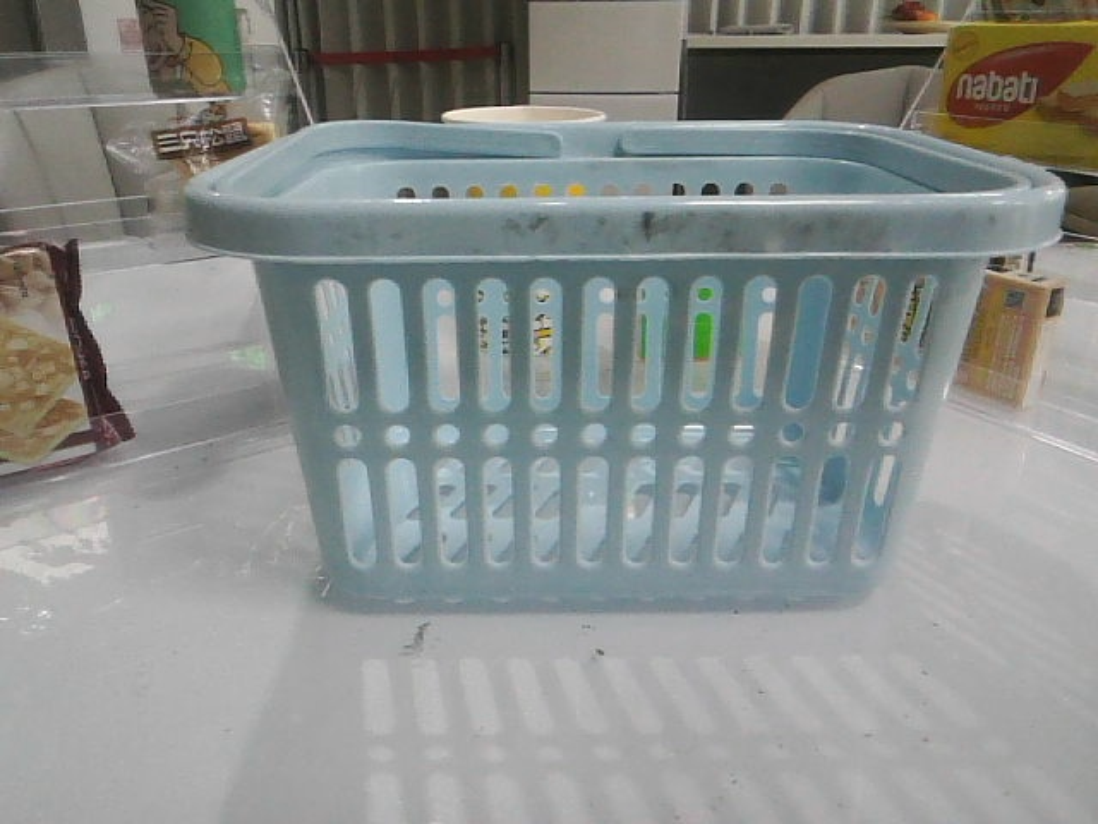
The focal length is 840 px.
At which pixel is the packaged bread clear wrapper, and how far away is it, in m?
(155, 148), 0.549 m
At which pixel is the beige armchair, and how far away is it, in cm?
(899, 95), 162.9 cm
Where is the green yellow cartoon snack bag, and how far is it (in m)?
(193, 48), 0.586 m
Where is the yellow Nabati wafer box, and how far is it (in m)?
(1030, 88), 0.583 m
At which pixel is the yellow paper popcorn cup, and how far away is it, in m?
(506, 112), 0.680 m
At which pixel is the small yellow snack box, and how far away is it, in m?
(997, 356), 0.543 m
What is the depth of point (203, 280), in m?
0.84
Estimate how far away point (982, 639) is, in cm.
35.1
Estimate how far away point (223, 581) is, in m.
0.39
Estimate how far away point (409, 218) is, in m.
0.27
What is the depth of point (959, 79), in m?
0.62
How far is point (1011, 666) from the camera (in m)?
0.34
